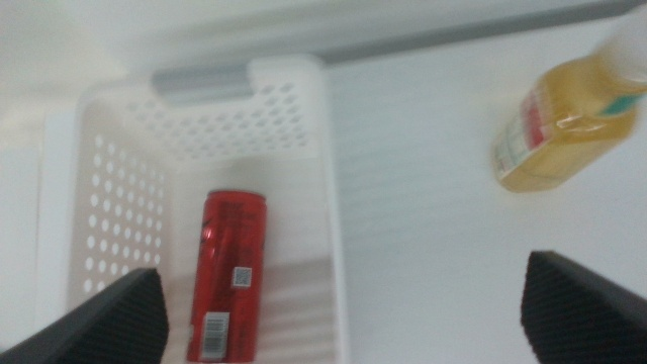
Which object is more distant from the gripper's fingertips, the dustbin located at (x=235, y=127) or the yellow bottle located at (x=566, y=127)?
the dustbin
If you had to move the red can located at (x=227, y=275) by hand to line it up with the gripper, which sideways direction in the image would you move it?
right
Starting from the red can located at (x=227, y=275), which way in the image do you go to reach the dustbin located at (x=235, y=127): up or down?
up
